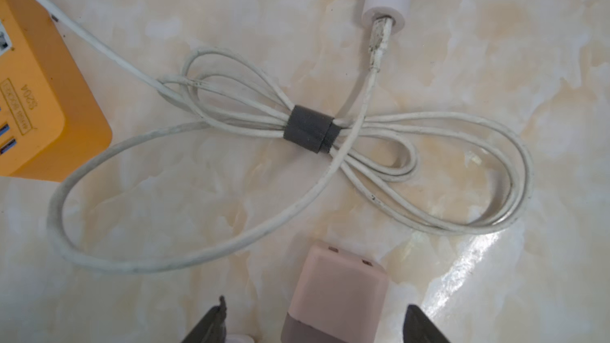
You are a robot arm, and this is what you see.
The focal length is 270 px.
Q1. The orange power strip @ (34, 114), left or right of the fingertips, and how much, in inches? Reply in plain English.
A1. Centering the tool tip on the orange power strip @ (34, 114) calls for a sideways translation of 6 inches to the left.

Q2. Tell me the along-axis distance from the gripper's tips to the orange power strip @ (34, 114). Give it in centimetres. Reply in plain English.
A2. Looking down the gripper's axis, the fingertips are behind the orange power strip @ (34, 114) by 8 centimetres.

